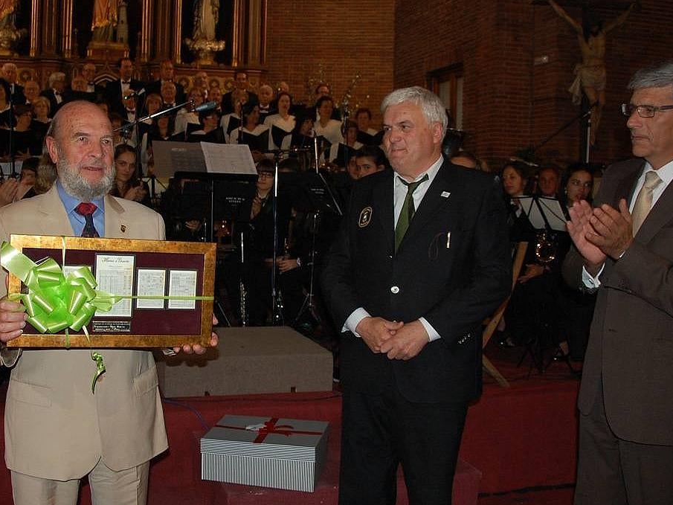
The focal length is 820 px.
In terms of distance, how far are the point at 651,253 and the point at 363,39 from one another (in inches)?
562

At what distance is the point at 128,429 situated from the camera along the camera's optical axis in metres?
2.68

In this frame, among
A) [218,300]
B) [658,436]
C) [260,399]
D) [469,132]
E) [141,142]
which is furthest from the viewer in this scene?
[469,132]

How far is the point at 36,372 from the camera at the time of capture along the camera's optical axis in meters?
2.58

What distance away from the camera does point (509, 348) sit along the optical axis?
24.2ft

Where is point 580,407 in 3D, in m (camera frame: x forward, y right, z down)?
(3.19, 0.91, 0.58)

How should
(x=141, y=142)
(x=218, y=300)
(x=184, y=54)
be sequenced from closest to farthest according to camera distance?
(x=218, y=300) < (x=141, y=142) < (x=184, y=54)

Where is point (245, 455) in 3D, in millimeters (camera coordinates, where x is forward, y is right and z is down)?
(3806, -420, 936)

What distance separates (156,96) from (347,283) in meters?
7.94

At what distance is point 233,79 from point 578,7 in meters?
6.52

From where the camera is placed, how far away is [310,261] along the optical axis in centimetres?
755

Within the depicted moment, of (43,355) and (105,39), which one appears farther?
(105,39)

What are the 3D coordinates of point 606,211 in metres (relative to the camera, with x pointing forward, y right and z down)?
(2.78, 0.89, -0.14)

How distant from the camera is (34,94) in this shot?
41.7 ft

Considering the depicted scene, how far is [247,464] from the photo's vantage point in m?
3.81

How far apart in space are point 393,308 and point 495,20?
1071 cm

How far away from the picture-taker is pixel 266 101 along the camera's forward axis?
1250 cm

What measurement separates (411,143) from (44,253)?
58.2 inches

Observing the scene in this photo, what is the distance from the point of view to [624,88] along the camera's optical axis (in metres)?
12.7

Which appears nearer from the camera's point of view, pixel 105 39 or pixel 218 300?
pixel 218 300

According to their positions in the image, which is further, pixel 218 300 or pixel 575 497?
pixel 218 300

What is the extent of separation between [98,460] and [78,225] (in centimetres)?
77

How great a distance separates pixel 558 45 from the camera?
1241 cm
